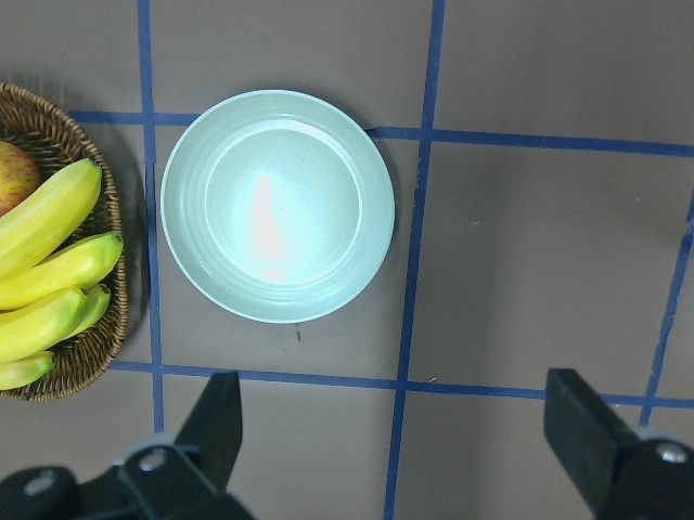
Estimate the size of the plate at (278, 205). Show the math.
Real span ≈ 19.7 cm
Opposite edges: (161, 206), (394, 206)
Span in the image = 394 - 161 = 233 px
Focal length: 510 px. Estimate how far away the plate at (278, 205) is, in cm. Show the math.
Distance from the camera = focal length · real span / span in the image = 510 · 19.7 / 233 = 43.1 cm
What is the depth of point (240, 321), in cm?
47.9
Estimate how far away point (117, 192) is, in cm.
45.0
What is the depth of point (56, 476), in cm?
9.5
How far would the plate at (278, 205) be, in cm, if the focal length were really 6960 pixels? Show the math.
Distance from the camera = focal length · real span / span in the image = 6960 · 19.7 / 233 = 588.5 cm
